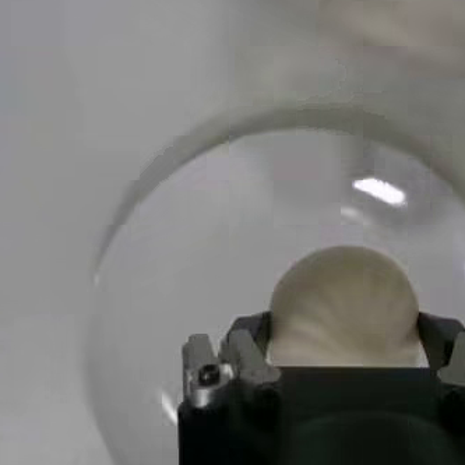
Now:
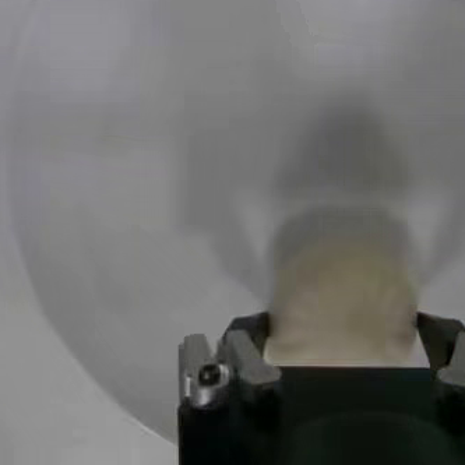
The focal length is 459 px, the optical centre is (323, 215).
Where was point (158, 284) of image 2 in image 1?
[167, 392]
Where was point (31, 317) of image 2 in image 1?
[72, 396]
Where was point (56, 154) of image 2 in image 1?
[121, 298]
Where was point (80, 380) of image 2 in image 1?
[95, 446]
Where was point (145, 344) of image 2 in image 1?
[148, 431]
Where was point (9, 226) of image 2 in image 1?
[73, 332]
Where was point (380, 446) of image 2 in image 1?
on the gripper
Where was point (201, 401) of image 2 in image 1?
on the gripper
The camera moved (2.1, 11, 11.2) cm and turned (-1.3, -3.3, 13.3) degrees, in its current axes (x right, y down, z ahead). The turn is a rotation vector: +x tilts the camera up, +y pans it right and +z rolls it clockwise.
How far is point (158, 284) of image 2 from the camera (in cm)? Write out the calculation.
In image 1: (167, 392)
Lens distortion: small
Without the rotation = (167, 392) rotated by (1.3, 3.3, -13.3) degrees = (239, 405)
Disparity in y = 405 − 284 = 121 px
Pixels from centre = 405 − 215 = 190 px
Depth = (focal length × move down − pixels from centre × move ahead) / disparity = (459 × 11 − 190 × 11.2) / 121 = (5049 − 2128) / 121 = 2921 / 121 = 24.1 cm
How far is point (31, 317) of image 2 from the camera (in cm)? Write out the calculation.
In image 1: (72, 396)
Lens distortion: small
Without the rotation = (72, 396) rotated by (1.3, 3.3, -13.3) degrees = (152, 427)
Disparity in x = 152 − 31 = 121 px
Pixels from centre = 152 − 323 = -171 px
Depth = (focal length × move right − pixels from centre × move ahead) / disparity = (459 × 2.1 − (-171) × 11.2) / 121 = (963.9 − (-1915.2)) / 121 = 2879.1 / 121 = 23.8 cm
